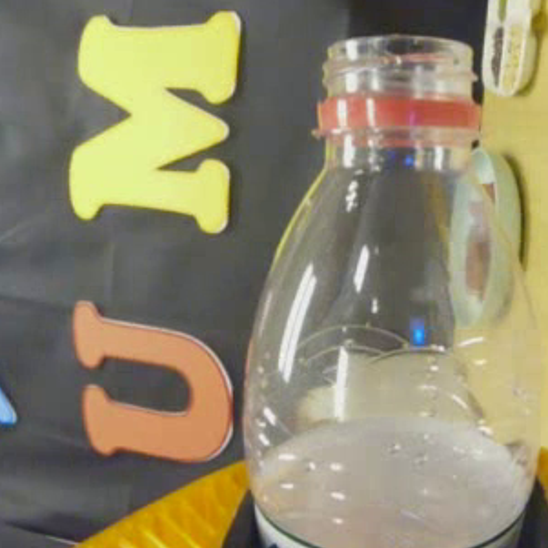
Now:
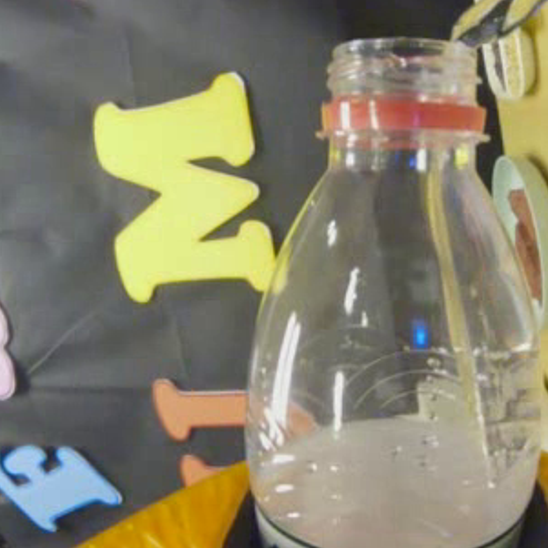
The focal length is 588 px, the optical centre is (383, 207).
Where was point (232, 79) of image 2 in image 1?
[230, 18]
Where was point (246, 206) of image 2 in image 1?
[212, 144]
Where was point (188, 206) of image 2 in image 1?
[155, 133]
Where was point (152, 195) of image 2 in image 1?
[121, 115]
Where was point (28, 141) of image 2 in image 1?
[13, 37]
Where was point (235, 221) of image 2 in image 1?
[198, 156]
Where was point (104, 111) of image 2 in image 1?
[96, 24]
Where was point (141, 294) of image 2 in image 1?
[86, 210]
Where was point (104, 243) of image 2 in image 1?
[62, 152]
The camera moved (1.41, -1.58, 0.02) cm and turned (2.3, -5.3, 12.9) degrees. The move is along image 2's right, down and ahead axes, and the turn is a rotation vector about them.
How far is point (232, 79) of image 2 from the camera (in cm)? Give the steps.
Same point in image 1: (230, 18)
Lens distortion: too large to triangulate
Depth by eye: about 82.4 cm
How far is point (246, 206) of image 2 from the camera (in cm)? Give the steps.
Same point in image 1: (212, 144)
Lens distortion: too large to triangulate
Depth by eye: about 83.7 cm
